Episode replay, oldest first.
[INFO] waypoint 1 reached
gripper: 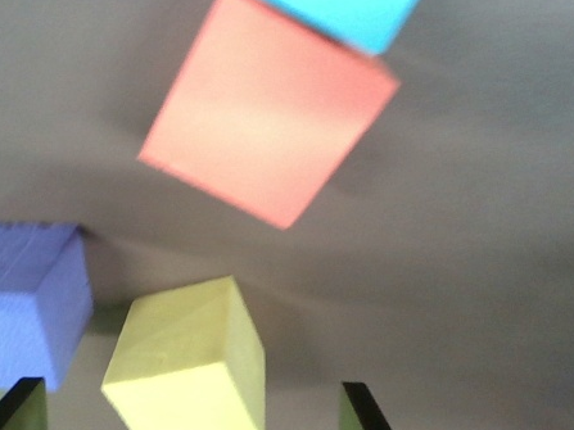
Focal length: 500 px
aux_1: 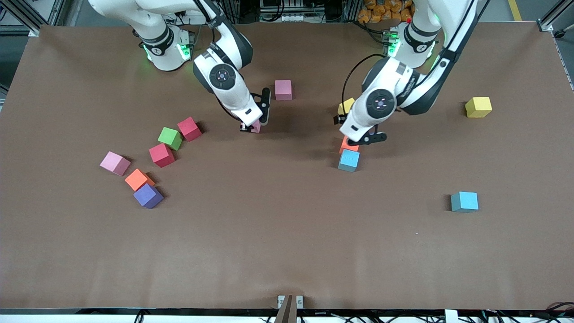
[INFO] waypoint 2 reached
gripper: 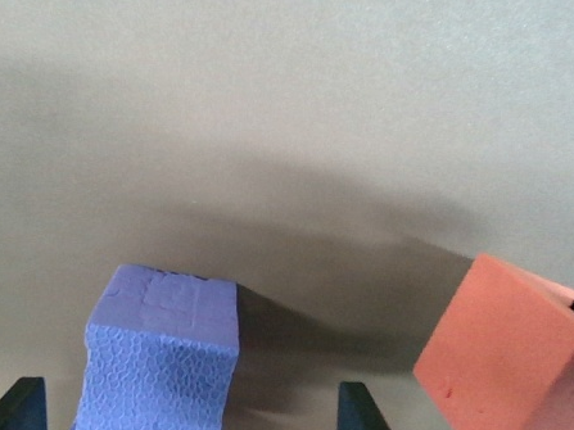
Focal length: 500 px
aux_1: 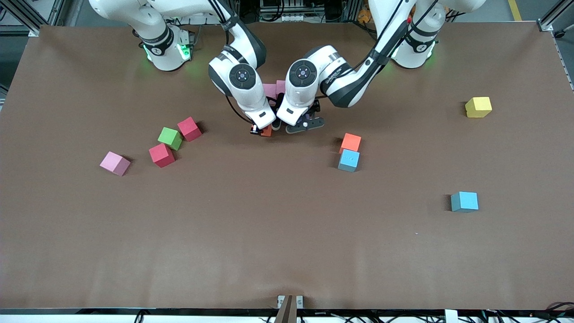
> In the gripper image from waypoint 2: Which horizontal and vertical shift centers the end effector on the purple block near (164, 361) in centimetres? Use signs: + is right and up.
-1.2, 0.6
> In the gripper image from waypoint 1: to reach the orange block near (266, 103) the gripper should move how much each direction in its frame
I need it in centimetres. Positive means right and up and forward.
2.4, 9.9, 0.3
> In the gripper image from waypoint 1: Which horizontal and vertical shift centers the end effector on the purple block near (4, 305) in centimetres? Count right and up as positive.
-8.4, 2.1
